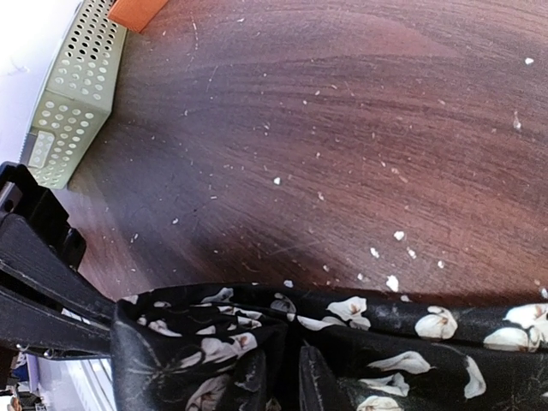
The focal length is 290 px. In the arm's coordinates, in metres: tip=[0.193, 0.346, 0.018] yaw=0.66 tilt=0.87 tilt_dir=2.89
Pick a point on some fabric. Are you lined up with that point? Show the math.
Fabric: pixel (210, 347)
Spot straight below the gripper: (282, 360)
Gap right in the picture ≈ 0.000 m
Gap up in the picture ≈ 0.011 m
Picture right, in the arm's axes = (cos(yaw), sin(yaw)) = (cos(0.66), sin(0.66)) = (0.790, 0.613)
Picture up, in the arm's axes = (-sin(yaw), cos(yaw)) = (-0.613, 0.790)
Move = gap right × picture right + gap up × picture up = 0.000 × (0.790, 0.613) + 0.011 × (-0.613, 0.790) = (-0.007, 0.009) m
Goal = tip + move = (0.193, 0.346) + (-0.007, 0.009) = (0.186, 0.355) m
Length of the move = √((-0.007)² + 0.009²) = 0.011 m
Lined up (within 0.02 m)? 0.011 < 0.02, so yes
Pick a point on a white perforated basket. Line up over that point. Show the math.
White perforated basket: pixel (73, 110)
Spot straight below the gripper: (282, 360)
Gap right in the picture ≈ -0.230 m
Gap up in the picture ≈ 0.185 m
Picture right, in the arm's axes = (cos(yaw), sin(yaw)) = (cos(0.66), sin(0.66)) = (0.790, 0.613)
Picture up, in the arm's axes = (-sin(yaw), cos(yaw)) = (-0.613, 0.790)
Move = gap right × picture right + gap up × picture up = -0.230 × (0.790, 0.613) + 0.185 × (-0.613, 0.790) = (-0.295, 0.005) m
Goal = tip + move = (0.193, 0.346) + (-0.295, 0.005) = (-0.102, 0.351) m
Length of the move = √((-0.295)² + 0.005²) = 0.295 m
Lined up before moving (within 0.02 m)? 0.295 ≥ 0.02, so no
